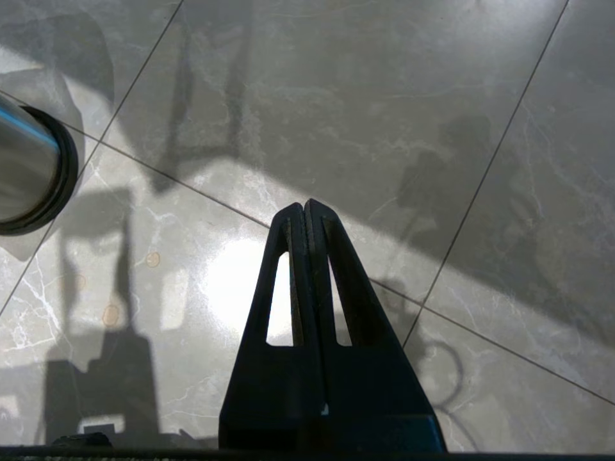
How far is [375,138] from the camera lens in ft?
2.224

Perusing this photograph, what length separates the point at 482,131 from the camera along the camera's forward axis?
0.679 m

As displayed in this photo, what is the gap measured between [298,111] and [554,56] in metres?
0.423

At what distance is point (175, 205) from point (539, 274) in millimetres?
575

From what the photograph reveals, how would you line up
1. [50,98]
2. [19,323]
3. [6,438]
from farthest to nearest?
1. [50,98]
2. [19,323]
3. [6,438]

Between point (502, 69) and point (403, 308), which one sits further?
point (502, 69)

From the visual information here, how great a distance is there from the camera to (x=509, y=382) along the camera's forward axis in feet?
2.054

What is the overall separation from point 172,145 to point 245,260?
231 millimetres

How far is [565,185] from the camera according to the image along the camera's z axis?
26.38 inches

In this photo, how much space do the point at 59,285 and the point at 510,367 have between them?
712 mm

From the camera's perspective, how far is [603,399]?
626mm

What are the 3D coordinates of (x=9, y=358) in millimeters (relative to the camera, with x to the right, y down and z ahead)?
(-481, 207, 622)

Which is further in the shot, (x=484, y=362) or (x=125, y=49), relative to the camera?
(x=125, y=49)

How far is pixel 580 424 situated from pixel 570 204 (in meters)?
0.322

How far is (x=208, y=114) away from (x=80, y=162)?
0.765ft

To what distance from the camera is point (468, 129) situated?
68.0 centimetres

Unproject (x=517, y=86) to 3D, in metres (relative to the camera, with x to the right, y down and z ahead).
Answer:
(0.336, -0.232, 0.690)

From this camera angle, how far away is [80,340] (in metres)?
0.628

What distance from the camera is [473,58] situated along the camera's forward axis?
0.697m

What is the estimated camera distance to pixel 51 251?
0.648 meters

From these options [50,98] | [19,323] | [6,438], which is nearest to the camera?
[6,438]

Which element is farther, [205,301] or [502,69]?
[502,69]

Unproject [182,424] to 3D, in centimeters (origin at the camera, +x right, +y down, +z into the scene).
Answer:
(-19.0, 29.6, 61.1)
